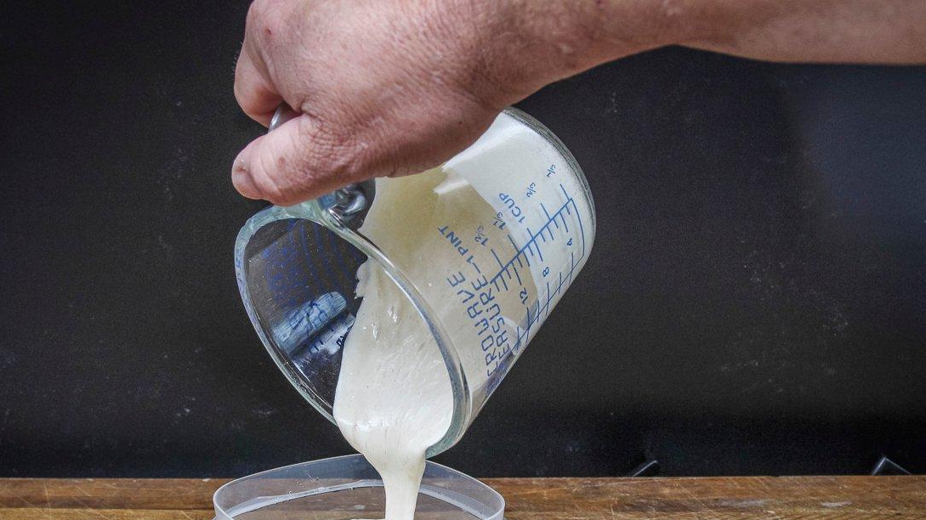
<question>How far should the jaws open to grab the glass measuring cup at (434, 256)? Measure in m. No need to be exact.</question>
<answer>Approximately 0.10 m</answer>
